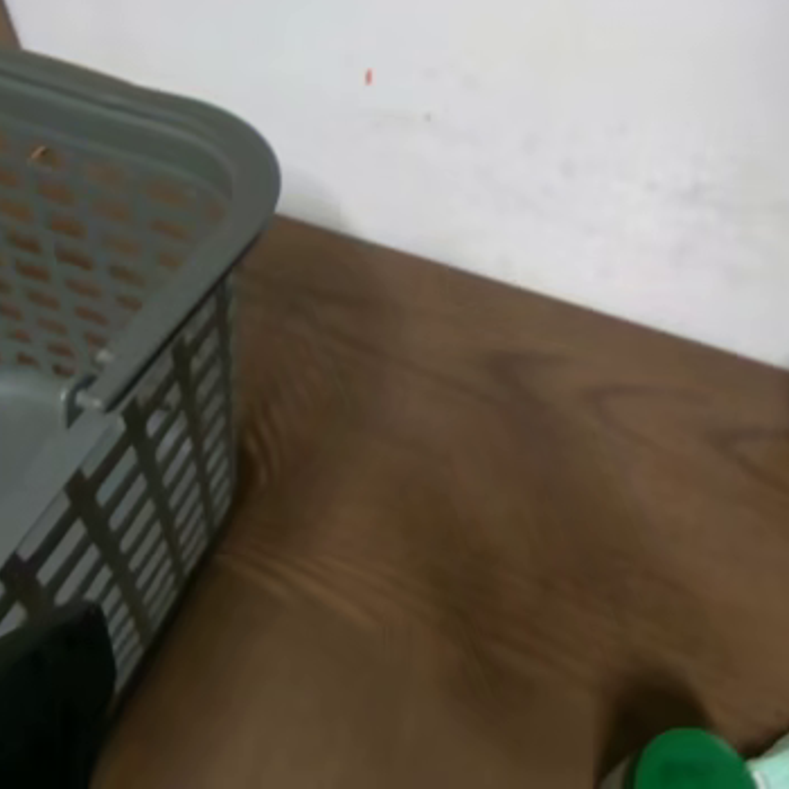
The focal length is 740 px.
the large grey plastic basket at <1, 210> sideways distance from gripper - Left: 26 centimetres
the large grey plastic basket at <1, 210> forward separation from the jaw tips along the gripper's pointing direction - 34 centimetres
